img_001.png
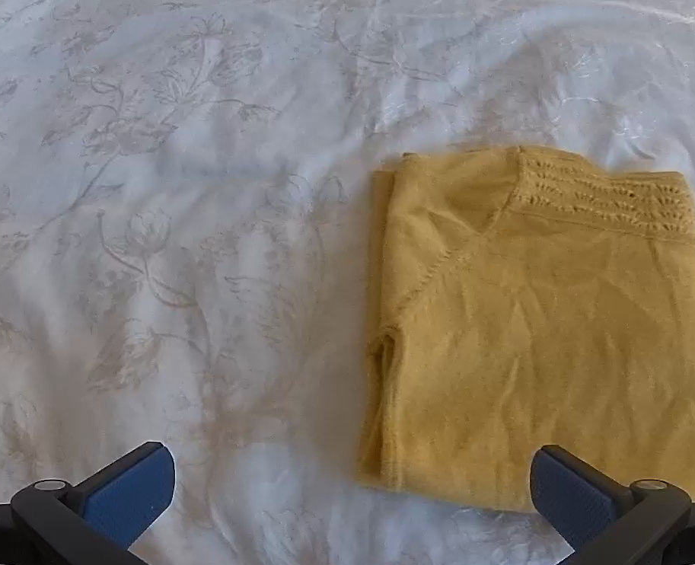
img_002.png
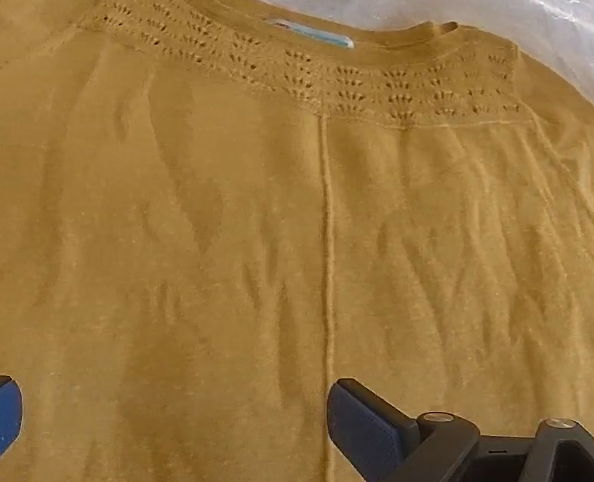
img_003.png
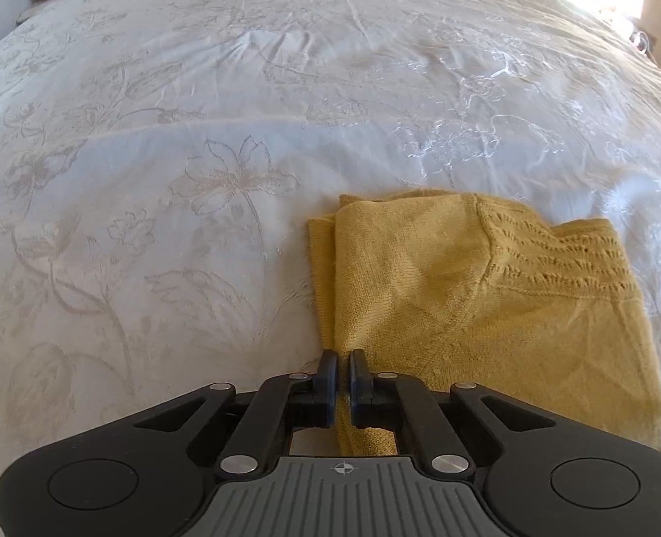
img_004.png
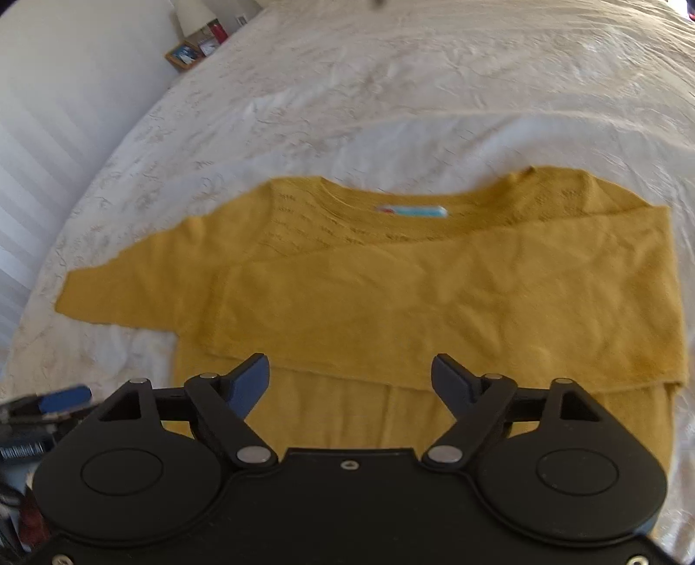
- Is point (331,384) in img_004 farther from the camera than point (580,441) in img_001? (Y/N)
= N
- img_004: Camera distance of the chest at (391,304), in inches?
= 8.8
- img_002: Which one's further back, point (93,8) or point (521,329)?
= point (93,8)
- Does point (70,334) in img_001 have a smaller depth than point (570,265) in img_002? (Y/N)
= N
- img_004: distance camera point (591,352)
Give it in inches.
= 6.2
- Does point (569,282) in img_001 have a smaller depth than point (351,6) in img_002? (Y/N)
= Y
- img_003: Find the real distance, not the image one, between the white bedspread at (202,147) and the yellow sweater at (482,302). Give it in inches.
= 7.7
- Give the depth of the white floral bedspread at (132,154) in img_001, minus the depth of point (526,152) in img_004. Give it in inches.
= 8.9
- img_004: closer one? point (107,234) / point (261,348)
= point (261,348)
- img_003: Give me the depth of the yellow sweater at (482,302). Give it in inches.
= 6.6
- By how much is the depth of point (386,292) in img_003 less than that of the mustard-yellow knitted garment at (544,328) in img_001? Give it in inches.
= 5.3
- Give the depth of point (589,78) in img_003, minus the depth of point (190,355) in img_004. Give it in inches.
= 6.8
